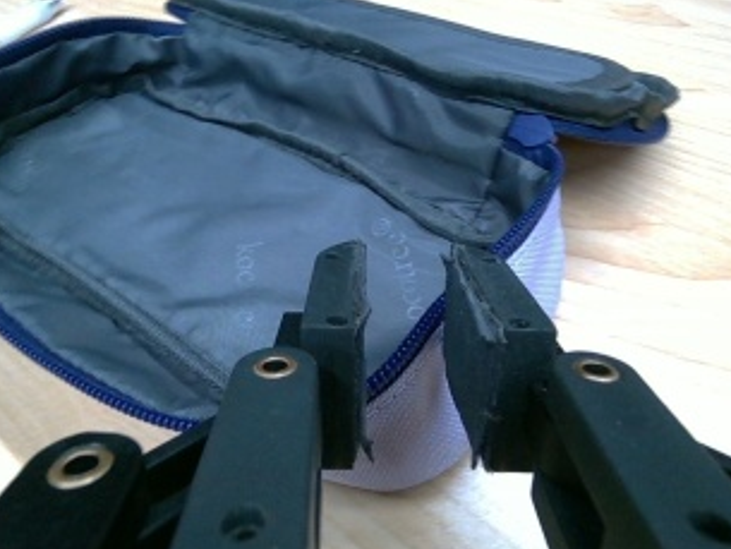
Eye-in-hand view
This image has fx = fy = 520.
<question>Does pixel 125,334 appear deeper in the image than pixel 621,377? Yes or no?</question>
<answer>yes</answer>
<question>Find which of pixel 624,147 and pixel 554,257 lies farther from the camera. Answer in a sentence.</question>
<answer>In terms of distance to the camera, between pixel 624,147 and pixel 554,257 the larger belongs to pixel 624,147.</answer>
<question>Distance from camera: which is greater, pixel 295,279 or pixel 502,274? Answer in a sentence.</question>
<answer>Seen from the camera, of pixel 295,279 and pixel 502,274 the further one is pixel 295,279.</answer>
